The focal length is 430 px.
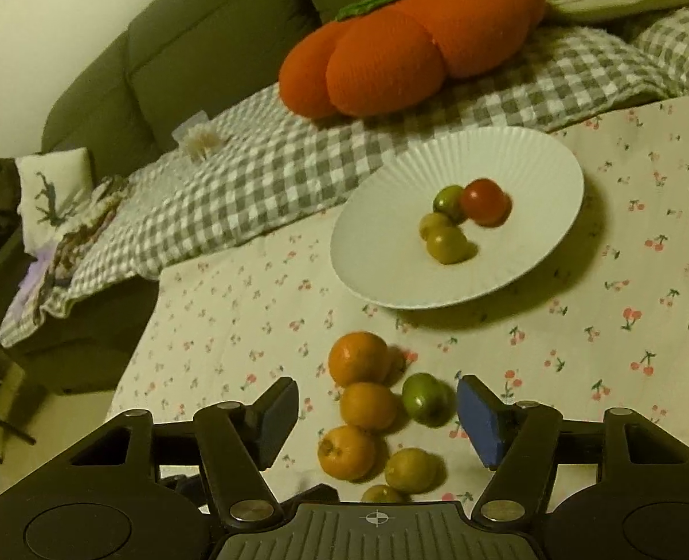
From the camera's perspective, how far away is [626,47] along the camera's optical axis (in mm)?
360

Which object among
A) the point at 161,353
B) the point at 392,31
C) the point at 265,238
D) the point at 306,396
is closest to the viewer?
the point at 306,396

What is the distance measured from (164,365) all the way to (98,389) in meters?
0.91

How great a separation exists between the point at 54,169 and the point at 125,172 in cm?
28.0

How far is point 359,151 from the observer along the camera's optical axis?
1.483 feet

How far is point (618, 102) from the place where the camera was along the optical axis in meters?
0.31

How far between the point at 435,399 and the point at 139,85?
46.80 inches

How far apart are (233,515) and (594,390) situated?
211 mm

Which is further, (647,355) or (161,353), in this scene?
(161,353)

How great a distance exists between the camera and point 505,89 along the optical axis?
0.39 metres

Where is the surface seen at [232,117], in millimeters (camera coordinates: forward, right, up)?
(850, -244, 346)

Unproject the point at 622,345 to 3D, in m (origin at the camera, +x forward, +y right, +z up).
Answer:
(0.206, 0.159, -0.038)

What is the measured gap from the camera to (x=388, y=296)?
290 mm

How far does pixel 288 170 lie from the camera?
0.49 meters

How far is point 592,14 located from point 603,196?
13.26 inches

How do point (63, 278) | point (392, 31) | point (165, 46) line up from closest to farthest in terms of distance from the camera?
point (392, 31), point (63, 278), point (165, 46)

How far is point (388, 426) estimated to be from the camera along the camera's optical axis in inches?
10.16

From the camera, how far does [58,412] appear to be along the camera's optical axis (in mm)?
1247

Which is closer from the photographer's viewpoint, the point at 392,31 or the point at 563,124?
the point at 563,124

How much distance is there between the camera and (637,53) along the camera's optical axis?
34.7 cm

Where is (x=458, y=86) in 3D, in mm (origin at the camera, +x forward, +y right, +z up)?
(426, 123, 215)

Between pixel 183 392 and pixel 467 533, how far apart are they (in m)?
0.39
